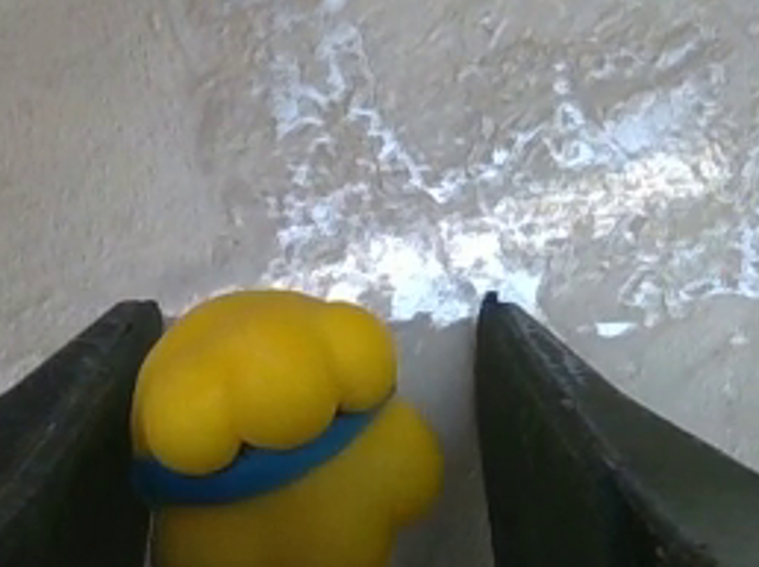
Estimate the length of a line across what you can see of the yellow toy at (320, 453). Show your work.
Real span ≈ 2.8 cm
Edges: (136, 453), (439, 453)
Apparent span = 439 - 136 = 303 px
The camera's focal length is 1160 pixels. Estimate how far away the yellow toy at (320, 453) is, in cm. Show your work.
Distance from the camera = focal length · real span / apparent span = 1160 · 2.8 / 303 = 10.7 cm
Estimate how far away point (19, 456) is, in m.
0.09
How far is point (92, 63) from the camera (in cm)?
16.1
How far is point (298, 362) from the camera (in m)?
0.10
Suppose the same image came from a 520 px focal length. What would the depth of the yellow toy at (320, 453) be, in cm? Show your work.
Distance from the camera = focal length · real span / apparent span = 520 · 2.8 / 303 = 4.8 cm
